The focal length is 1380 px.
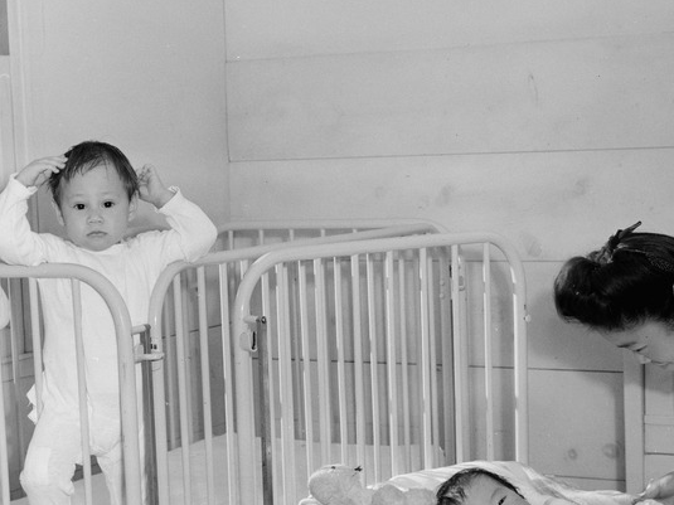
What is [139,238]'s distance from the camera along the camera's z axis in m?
2.69

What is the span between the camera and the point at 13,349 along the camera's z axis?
8.26 feet

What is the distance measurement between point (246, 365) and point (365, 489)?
0.30 meters

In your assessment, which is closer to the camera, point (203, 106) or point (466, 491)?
point (466, 491)

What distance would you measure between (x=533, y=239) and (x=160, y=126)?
955mm

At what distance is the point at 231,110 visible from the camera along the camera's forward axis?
145 inches

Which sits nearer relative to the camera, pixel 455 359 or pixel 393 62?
pixel 455 359

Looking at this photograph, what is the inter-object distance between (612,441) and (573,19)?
0.99 meters

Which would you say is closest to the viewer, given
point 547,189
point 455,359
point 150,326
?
point 150,326

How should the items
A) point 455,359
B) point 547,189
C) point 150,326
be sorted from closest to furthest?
point 150,326 → point 455,359 → point 547,189

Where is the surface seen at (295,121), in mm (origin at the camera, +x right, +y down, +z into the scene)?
(-108, -340, 3590)

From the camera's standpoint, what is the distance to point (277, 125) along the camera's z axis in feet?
11.9

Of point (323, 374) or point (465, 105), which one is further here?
point (465, 105)

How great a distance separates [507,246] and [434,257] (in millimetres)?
329

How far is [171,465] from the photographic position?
9.86 feet

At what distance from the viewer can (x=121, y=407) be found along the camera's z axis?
7.23 feet

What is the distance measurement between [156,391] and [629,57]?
4.89ft

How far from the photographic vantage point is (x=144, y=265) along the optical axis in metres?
2.65

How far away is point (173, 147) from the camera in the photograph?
3.47 meters

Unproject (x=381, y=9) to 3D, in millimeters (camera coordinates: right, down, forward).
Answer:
(109, -605, 3470)

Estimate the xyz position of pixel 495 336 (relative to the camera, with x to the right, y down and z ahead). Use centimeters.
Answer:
(39, 21, 337)

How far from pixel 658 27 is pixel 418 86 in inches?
23.4

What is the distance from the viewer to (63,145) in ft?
10.0
